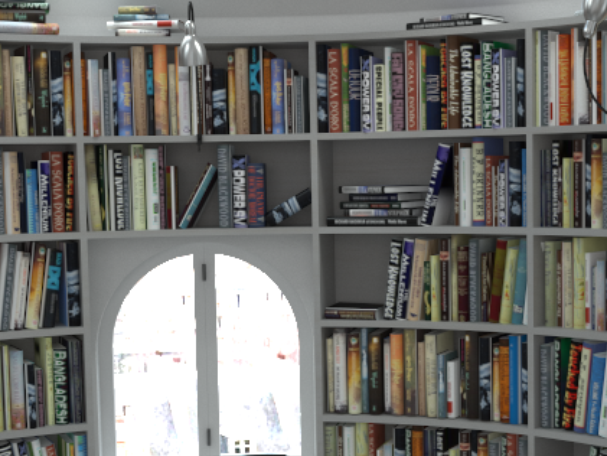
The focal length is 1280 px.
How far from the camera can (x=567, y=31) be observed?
16.0 ft

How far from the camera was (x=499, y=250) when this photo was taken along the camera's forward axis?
495 centimetres

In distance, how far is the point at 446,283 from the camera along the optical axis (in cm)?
507

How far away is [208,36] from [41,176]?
0.87 meters

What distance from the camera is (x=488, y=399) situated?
4.99 meters

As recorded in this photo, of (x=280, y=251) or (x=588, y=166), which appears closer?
(x=588, y=166)

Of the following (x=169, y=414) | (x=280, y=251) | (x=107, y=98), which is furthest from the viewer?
(x=169, y=414)

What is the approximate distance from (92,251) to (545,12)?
2138 mm

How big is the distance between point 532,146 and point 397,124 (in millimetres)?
590

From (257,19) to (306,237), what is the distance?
0.96m

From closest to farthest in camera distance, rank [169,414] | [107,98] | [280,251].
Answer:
[107,98], [280,251], [169,414]

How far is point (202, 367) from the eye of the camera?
571 cm

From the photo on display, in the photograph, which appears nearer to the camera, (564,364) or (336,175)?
(564,364)

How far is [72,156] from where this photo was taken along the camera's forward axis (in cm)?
521

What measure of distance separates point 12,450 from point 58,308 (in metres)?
0.64

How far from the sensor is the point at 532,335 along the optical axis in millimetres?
4822

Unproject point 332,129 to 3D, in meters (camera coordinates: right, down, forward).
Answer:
(0.12, -0.40, 5.19)

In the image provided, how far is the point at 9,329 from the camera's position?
5.13 metres

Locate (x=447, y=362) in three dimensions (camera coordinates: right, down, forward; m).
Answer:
(0.58, 0.54, 5.07)

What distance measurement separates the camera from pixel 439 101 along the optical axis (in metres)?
5.05

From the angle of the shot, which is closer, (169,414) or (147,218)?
(147,218)

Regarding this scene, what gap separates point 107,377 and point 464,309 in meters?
1.68

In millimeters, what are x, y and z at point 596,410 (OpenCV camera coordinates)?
(1085, 676, 4664)
